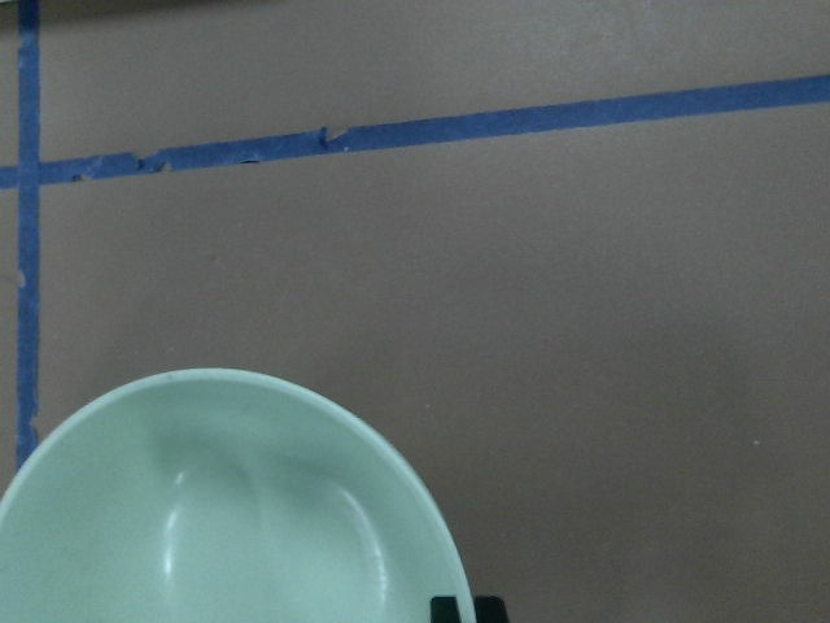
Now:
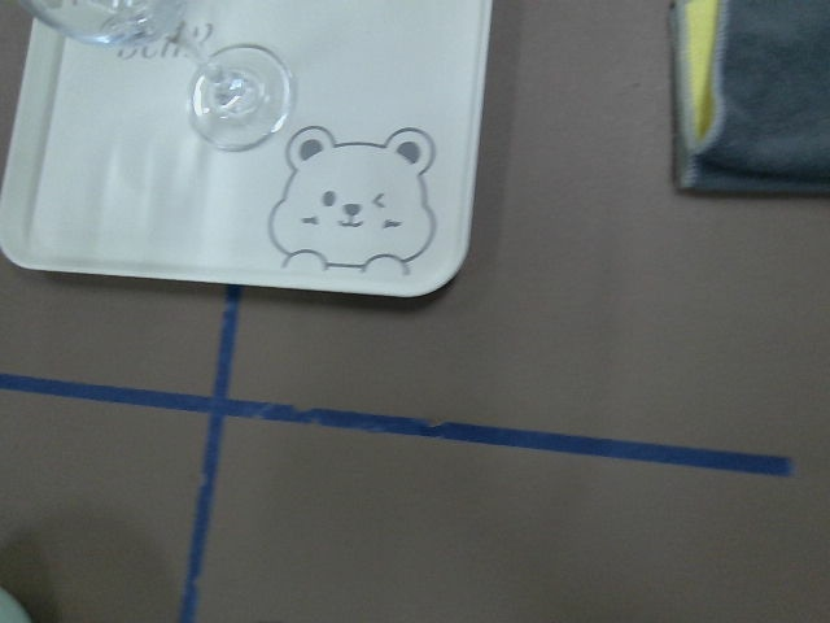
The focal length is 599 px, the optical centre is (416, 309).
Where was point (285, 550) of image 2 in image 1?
[150, 352]
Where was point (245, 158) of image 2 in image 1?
out of view
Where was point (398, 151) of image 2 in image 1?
out of view
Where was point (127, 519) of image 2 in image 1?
out of view
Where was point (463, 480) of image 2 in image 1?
[387, 202]
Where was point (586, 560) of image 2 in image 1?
[578, 272]
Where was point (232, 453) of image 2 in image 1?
[57, 235]
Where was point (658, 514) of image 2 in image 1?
[669, 188]
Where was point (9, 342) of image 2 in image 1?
out of view
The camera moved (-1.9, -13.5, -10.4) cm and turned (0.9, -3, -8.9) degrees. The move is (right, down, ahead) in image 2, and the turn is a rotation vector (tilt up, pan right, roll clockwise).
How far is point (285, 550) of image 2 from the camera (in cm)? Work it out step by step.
In image 1: (150, 352)
Lens distortion: small
With the camera's turn undone = (150, 352) rotated by (-0.9, 3, 8.9) degrees = (182, 322)
Parallax in y = 322 − 550 = -228 px
Pixels from centre = 322 − 309 = 13 px
Depth = (focal length × move down − pixels from centre × move ahead) ÷ parallax = (599 × (-13.5) − 13 × (-10.4)) ÷ (-228) = (-8086.5 − (-135.2)) ÷ (-228) = -7951.3 ÷ (-228) = 34.9 cm
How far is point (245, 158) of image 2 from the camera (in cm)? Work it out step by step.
In image 1: out of view, so can't triangulate
Depth by eye ≈ 38.1 cm
